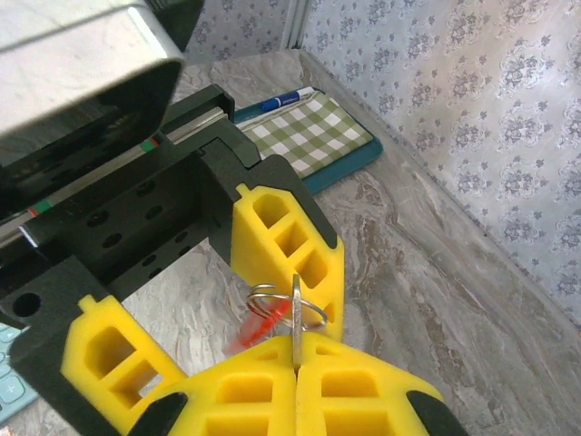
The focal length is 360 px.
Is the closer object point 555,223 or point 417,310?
point 417,310

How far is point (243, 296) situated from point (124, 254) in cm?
34.6

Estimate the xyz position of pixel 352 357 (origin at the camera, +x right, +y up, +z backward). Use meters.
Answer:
(0.013, -0.029, -0.075)

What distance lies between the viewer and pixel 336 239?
0.126 metres

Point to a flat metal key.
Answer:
[297, 310]

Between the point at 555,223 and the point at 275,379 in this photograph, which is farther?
the point at 555,223

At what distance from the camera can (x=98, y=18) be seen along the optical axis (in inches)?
2.03

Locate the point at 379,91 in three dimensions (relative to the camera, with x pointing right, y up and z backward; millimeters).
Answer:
(184, 268, -745)

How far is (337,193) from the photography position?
0.610 meters

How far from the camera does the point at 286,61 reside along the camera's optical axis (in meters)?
0.811

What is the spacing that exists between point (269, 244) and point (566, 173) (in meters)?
0.586

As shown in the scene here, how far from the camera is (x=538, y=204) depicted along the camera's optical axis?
567mm

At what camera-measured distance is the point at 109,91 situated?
0.060 meters

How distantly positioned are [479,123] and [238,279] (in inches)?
18.77

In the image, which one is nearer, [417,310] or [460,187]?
[417,310]

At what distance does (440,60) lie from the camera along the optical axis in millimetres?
616

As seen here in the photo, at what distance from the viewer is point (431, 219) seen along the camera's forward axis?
2.056 ft

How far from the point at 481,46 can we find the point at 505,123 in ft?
0.414
